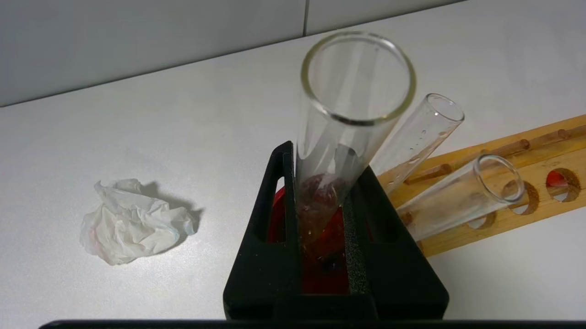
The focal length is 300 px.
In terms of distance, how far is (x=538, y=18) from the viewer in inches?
12.52

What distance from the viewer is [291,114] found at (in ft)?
0.945

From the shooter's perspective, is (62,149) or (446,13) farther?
(446,13)

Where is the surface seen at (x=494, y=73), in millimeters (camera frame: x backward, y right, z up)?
(-302, 211, 92)

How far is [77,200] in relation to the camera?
0.268 metres

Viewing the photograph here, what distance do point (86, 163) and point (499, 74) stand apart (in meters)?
0.418

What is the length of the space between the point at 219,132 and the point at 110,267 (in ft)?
0.502

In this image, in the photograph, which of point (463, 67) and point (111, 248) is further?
point (463, 67)

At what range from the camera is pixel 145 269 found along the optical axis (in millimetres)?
254

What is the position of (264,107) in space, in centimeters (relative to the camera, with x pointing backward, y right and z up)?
(-29.0, -2.5, 5.4)

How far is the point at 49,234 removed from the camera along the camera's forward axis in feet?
0.857

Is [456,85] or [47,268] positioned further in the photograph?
[456,85]

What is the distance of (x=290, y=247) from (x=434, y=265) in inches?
8.88

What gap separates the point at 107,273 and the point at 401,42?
0.359 m

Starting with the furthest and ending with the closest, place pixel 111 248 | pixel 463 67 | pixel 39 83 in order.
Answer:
1. pixel 463 67
2. pixel 39 83
3. pixel 111 248

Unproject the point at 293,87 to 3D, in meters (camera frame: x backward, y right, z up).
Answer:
(-0.295, 0.003, 0.075)

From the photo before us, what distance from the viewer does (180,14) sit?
0.784ft

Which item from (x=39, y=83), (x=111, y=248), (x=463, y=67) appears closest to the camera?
(x=111, y=248)

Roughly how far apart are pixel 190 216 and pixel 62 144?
0.148 meters

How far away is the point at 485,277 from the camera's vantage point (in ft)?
0.837

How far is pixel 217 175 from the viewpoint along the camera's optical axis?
0.274 metres

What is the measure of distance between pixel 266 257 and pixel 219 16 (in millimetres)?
236

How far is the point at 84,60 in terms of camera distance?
0.259 meters
